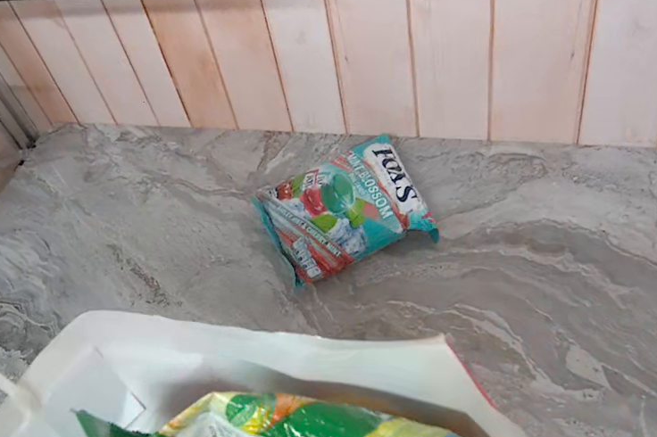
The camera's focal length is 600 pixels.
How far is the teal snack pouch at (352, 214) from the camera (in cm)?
54.0
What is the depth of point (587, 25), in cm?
47.9
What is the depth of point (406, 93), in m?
0.591
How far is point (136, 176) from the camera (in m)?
0.722
